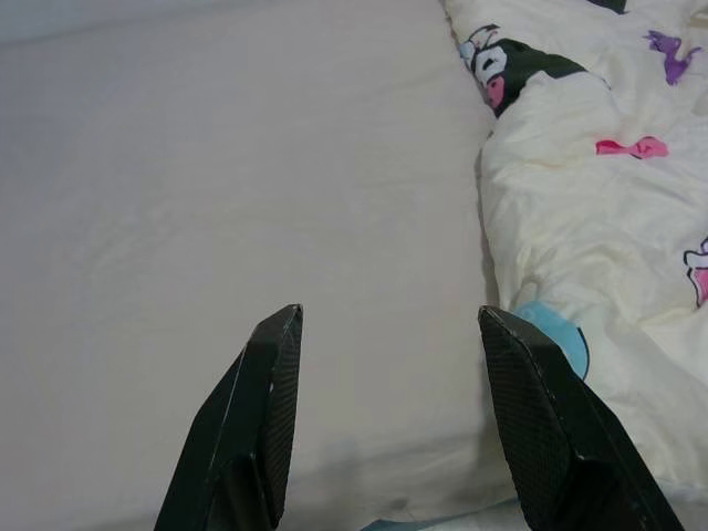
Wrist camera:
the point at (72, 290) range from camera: 0.445 meters
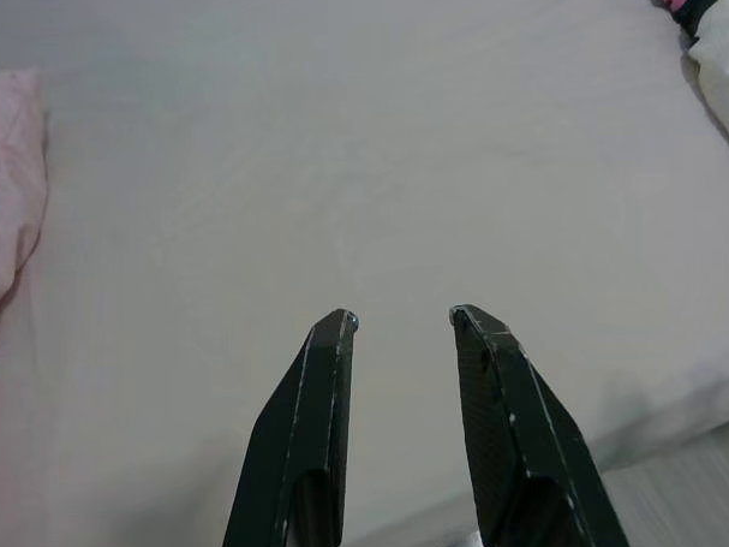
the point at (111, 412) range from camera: 0.356 meters
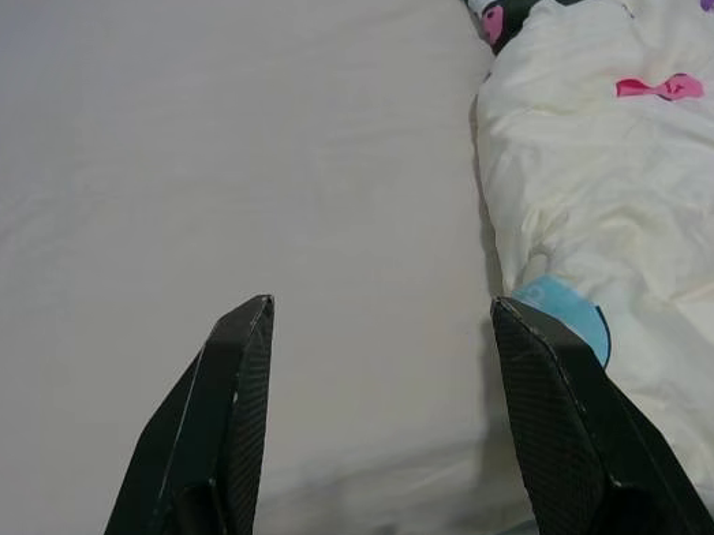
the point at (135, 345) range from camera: 0.391 meters
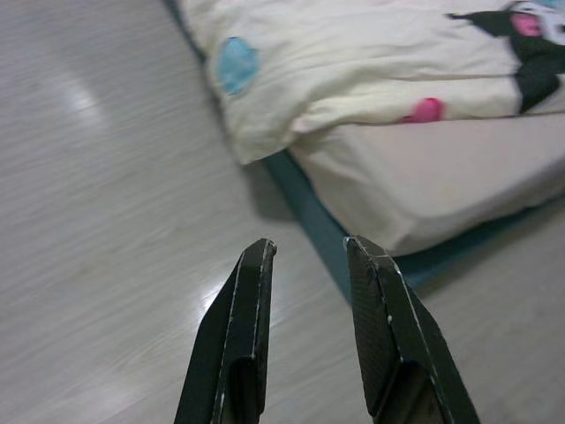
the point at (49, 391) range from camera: 0.661 meters
